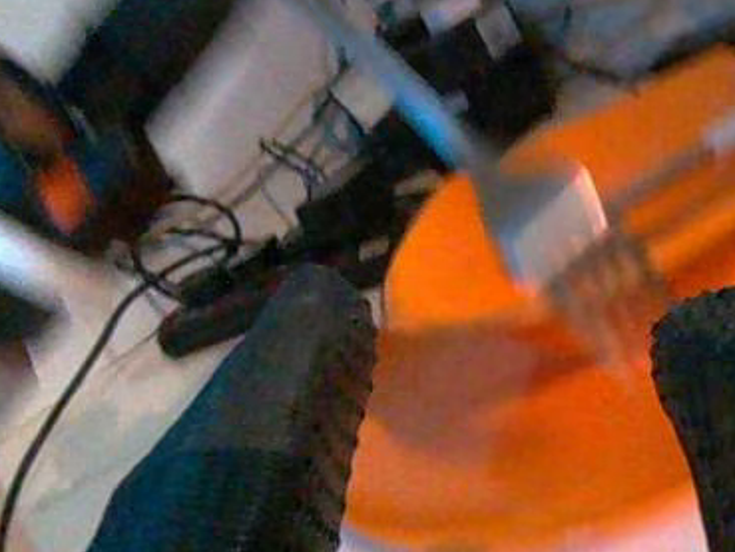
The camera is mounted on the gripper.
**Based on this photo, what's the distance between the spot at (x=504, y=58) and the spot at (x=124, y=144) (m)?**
0.474 metres

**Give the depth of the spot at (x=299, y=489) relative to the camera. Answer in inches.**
2.8 inches

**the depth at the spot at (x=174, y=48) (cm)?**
23.7 centimetres

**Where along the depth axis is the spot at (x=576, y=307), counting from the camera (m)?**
0.223 metres

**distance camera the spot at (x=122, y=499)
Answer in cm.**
7.0 centimetres

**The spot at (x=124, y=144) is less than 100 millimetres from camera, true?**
No

